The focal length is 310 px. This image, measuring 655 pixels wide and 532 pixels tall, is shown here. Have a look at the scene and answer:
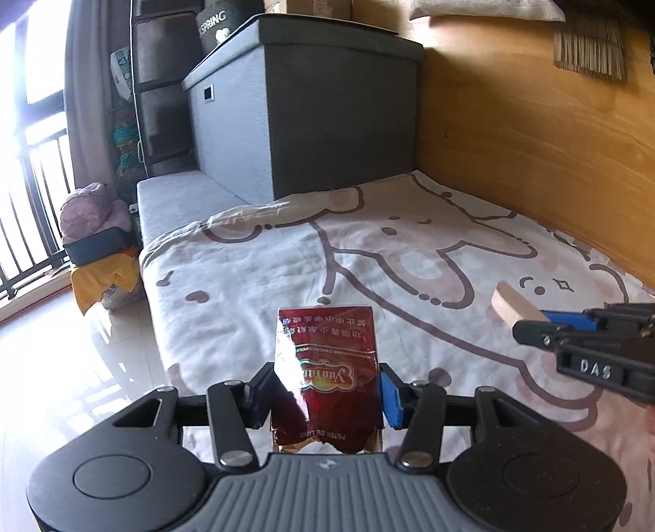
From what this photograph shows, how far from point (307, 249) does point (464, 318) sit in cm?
22.4

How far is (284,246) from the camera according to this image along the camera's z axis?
414mm

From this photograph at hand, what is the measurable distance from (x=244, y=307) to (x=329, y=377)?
206 millimetres

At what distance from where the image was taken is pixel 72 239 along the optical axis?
0.922m

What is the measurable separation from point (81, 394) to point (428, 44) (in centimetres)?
149.2

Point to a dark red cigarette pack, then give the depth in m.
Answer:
(326, 360), 0.129 m

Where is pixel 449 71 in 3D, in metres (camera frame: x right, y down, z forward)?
(0.253, -0.469, 0.463)

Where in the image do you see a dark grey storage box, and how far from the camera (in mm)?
(311,115), 449 mm

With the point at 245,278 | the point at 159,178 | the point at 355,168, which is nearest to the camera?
the point at 245,278

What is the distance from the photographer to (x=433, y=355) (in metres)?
0.256

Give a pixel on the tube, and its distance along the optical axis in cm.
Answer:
(514, 305), 21.6 cm

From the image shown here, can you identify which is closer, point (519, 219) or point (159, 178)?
point (519, 219)

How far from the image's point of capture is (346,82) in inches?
17.47

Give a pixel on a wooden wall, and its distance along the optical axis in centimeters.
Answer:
(532, 123), 38.4 centimeters

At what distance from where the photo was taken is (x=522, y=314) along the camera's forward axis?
0.206 metres

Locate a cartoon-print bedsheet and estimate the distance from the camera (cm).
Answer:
(409, 262), 38.3 cm

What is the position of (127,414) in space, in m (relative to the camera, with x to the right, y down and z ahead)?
(-0.059, 0.035, 0.072)

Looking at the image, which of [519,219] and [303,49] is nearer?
[303,49]

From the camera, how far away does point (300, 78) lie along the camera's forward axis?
0.400 m

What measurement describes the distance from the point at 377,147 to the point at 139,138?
3.025ft

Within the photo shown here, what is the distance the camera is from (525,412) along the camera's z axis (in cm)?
7.3

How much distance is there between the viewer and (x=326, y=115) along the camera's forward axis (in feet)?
1.517
